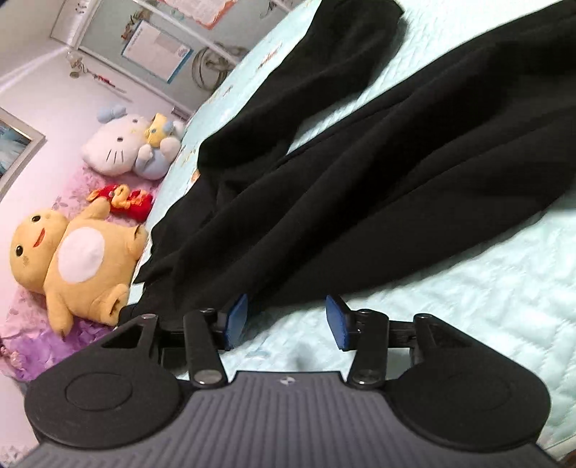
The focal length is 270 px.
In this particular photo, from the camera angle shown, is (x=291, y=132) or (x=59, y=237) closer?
(x=291, y=132)

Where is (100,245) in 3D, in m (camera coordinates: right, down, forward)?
(-0.651, 0.031, 0.759)

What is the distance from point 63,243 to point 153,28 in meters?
2.015

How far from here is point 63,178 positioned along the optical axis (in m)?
1.029

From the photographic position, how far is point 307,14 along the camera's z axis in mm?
638

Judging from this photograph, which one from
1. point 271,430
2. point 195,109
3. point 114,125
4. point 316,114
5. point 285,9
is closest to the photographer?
point 271,430

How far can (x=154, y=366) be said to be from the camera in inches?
2.20

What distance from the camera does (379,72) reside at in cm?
22.2

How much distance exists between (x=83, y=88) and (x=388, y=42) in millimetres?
2374

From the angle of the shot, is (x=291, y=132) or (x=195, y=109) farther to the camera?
(x=195, y=109)

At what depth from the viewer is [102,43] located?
1.499m

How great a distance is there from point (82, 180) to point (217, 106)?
2.872ft

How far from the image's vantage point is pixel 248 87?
2.135 ft

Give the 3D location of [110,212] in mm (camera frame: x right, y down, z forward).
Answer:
(-823, -107, 1032)

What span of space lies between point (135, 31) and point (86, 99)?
0.764 metres

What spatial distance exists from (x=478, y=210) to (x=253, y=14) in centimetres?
235.6

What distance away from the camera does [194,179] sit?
0.619 meters

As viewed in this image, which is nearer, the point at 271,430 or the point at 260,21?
the point at 271,430

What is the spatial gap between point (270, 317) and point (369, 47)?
27.3 cm

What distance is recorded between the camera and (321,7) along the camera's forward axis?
23.1cm

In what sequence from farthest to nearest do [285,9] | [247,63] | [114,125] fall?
[285,9], [114,125], [247,63]

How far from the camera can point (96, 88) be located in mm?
1533

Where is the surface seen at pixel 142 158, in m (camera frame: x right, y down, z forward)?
(-0.759, -0.398, 1.188)
